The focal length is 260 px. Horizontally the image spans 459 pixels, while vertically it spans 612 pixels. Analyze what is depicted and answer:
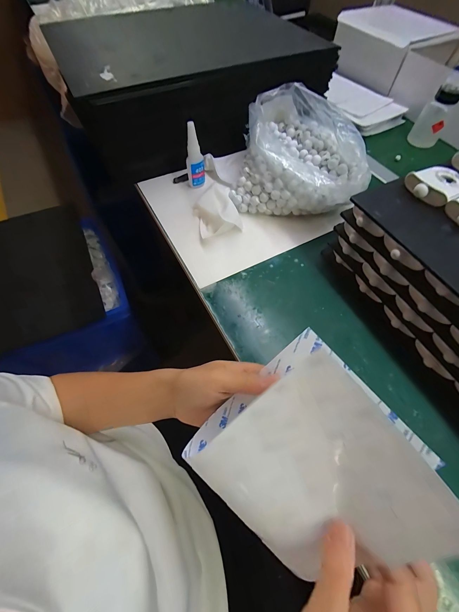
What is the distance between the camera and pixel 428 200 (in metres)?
0.320

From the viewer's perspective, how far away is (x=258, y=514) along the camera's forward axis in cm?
20.5

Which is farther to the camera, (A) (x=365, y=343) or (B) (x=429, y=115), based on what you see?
(B) (x=429, y=115)

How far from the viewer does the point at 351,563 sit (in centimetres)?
17.1

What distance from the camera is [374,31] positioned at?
2.559 ft

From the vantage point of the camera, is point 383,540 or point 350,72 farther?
point 350,72

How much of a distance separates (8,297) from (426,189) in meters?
0.945

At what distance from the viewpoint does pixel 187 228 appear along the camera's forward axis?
0.451 m

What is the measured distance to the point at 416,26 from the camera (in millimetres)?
797

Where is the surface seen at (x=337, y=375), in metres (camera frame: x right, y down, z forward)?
(0.075, 0.048, 0.177)

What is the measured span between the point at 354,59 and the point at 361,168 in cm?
77.8

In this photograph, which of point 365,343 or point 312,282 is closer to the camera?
point 365,343

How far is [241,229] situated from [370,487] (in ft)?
1.246

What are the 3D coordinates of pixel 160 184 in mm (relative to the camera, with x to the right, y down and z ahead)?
(-140, -244, 516)

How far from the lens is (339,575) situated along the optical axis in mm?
169

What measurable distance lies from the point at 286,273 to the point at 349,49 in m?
0.900

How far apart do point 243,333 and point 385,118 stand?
673mm

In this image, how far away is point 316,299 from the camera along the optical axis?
1.255ft

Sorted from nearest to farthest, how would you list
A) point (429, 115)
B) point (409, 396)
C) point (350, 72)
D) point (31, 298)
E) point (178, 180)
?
point (409, 396) < point (178, 180) < point (429, 115) < point (31, 298) < point (350, 72)

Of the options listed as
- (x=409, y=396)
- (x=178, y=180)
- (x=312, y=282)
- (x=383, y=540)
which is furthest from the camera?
(x=178, y=180)

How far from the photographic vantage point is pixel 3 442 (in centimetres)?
19.2

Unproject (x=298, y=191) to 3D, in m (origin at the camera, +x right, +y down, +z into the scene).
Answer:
(0.115, -0.189, 0.424)

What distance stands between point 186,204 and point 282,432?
0.420 m
